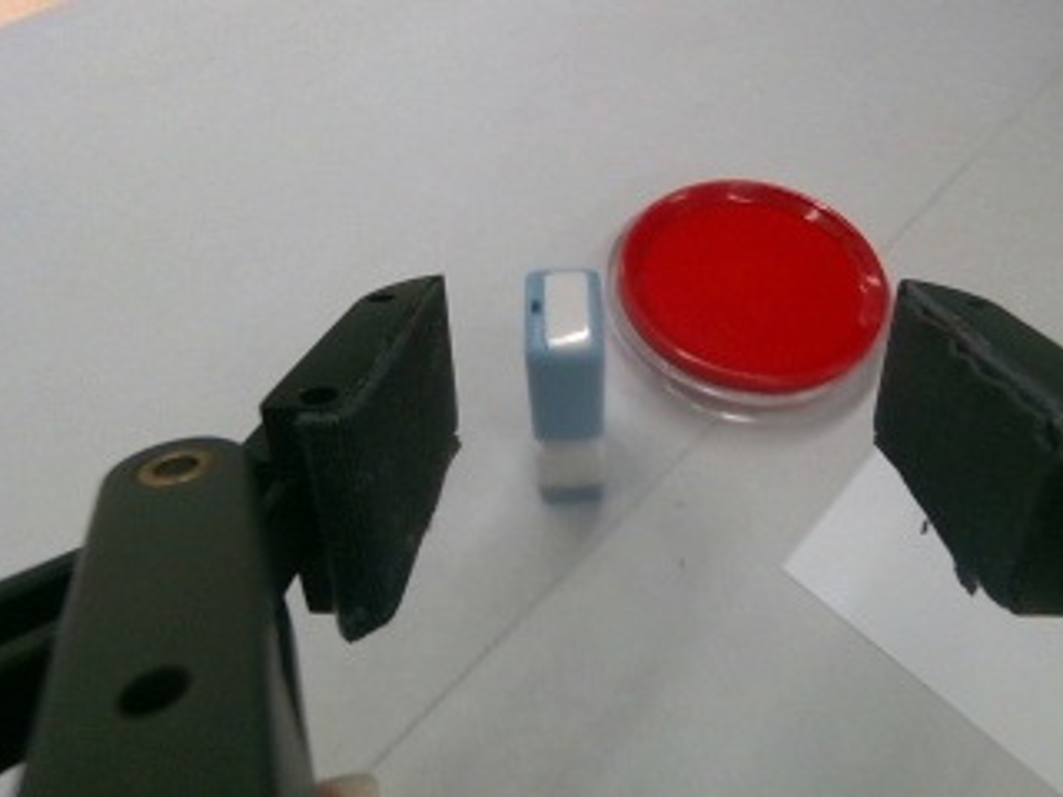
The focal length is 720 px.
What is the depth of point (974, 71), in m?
0.288
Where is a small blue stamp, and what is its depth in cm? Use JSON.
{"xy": [563, 380], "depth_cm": 15.1}
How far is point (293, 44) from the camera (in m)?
0.267
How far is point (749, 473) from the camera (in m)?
0.183
